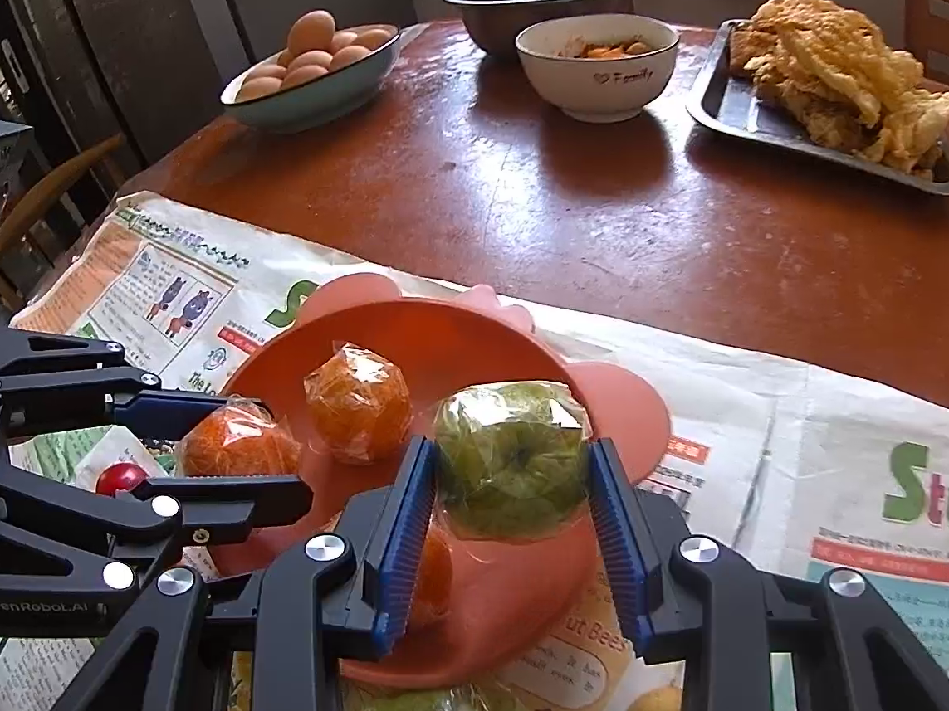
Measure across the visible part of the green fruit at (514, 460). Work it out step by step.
Real size ≈ 3.3 cm
Edges: (438, 460), (587, 460)
Size in pixels = 587 - 438 = 149 px
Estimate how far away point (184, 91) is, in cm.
73.1
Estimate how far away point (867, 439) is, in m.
0.15
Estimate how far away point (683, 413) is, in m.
0.18
